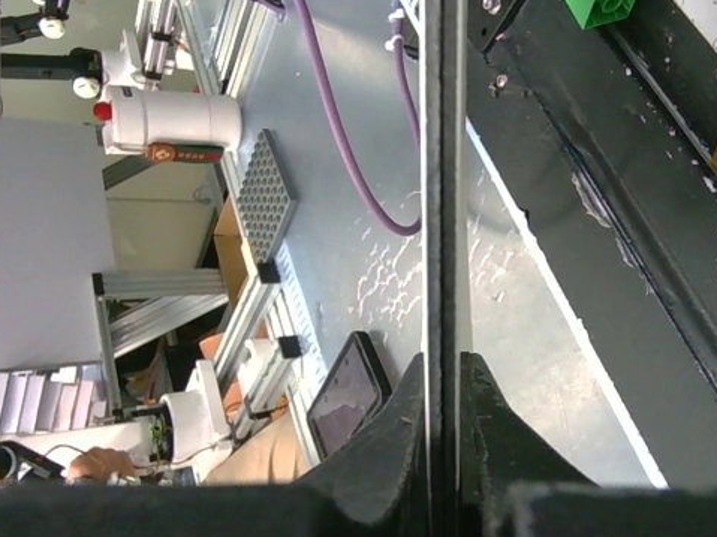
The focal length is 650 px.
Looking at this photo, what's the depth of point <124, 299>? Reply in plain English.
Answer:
In camera coordinates, point <124, 299> has a depth of 98.0 in.
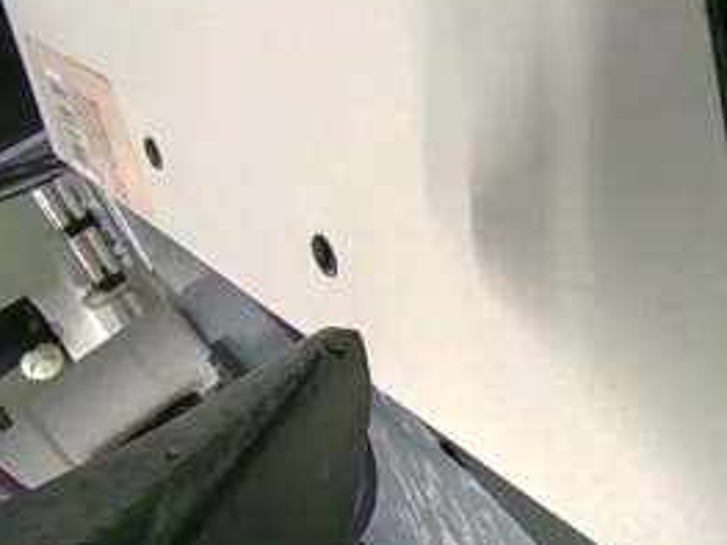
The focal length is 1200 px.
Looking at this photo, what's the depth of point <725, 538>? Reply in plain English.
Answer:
In camera coordinates, point <725, 538> has a depth of 5.7 in.
